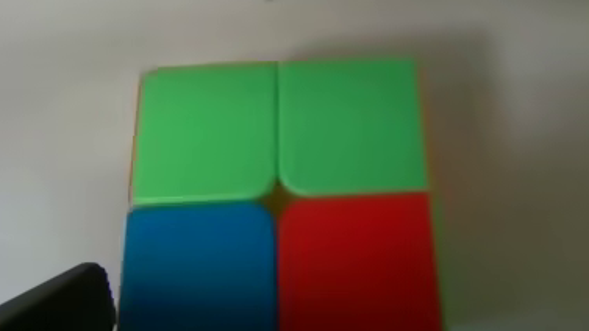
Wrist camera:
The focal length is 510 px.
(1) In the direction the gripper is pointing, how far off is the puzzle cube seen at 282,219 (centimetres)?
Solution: 1.2 cm
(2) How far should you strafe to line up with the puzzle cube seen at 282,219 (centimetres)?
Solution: 1.6 cm to the left
